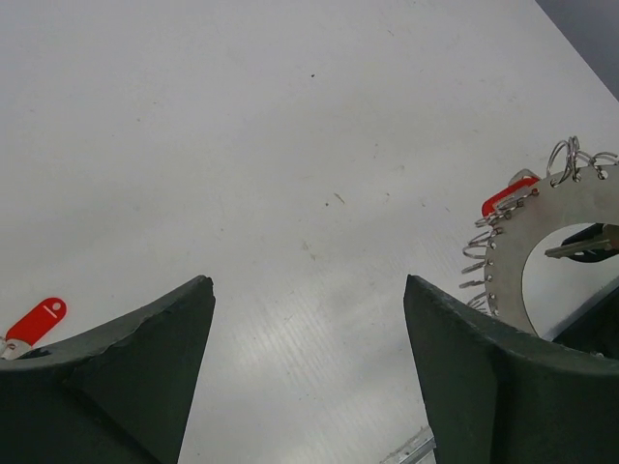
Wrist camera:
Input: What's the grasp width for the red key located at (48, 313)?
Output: 2.2 centimeters.
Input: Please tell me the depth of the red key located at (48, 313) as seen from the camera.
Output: 30.8 centimeters.
